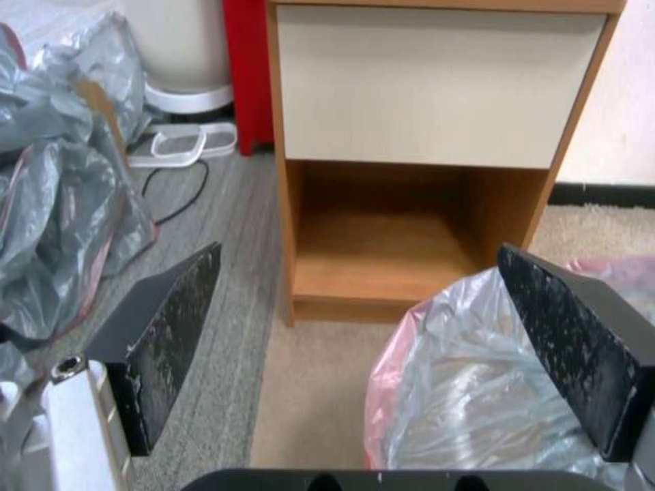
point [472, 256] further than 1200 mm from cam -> No.
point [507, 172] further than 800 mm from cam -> No.
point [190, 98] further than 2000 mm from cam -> No.
